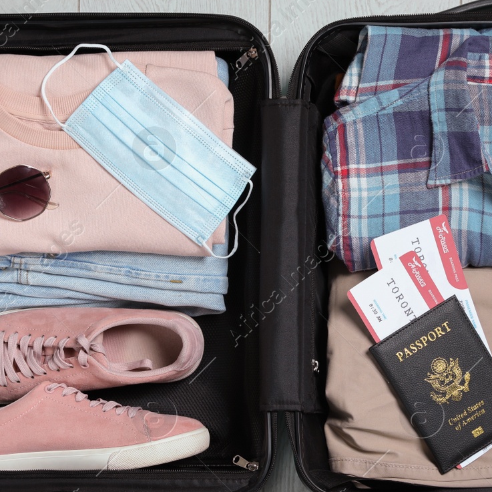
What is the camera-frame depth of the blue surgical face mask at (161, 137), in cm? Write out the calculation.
Edges: (40, 85), (235, 251)
Real size across the line of sight: about 33.0 cm
Size in the image = sqrt((235 - 40)^2 + (251 - 85)^2) = 256 px
Focal length: about 650 px
Distance from the camera = focal length * real size / size in the image = 650 * 33.0 / 256 = 83.8 cm
